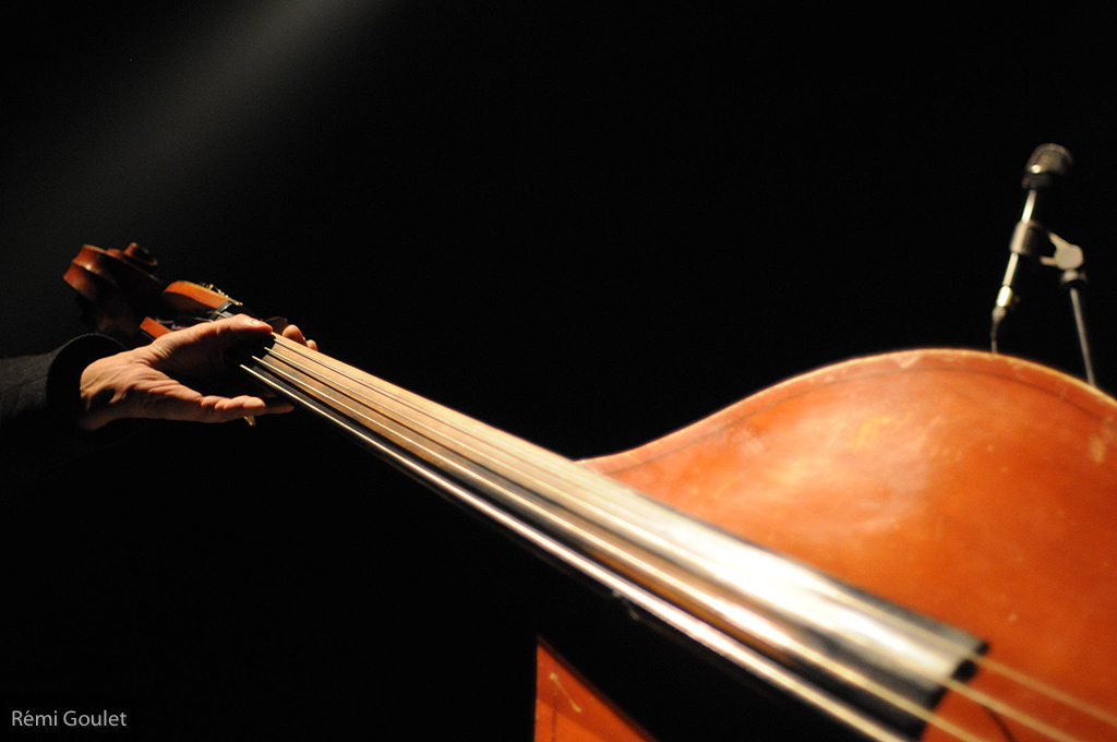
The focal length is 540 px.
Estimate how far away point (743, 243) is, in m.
0.68
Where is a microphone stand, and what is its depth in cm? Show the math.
Position in the image: (1073, 289)
Edge pixels: (1057, 235), (1095, 385)
Span in the image = sqrt((1095 - 1057)**2 + (385 - 235)**2) = 155 px
Physical span ~ 15.8 cm
Distance from the camera = focal length * physical span / span in the image = 540 * 15.8 / 155 = 55.0 cm
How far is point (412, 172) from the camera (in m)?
0.76
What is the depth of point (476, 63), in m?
0.74
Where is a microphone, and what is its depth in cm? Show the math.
Position in the image: (1031, 223)
Edge pixels: (993, 350), (1056, 144)
Span in the image = sqrt((1056 - 993)**2 + (350 - 144)**2) = 215 px
Physical span ~ 21.3 cm
Distance from the camera = focal length * physical span / span in the image = 540 * 21.3 / 215 = 53.5 cm
